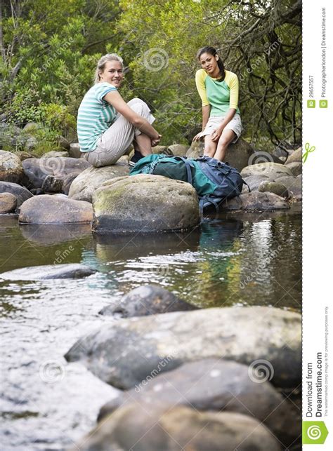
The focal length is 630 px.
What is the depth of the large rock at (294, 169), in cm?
1139.8
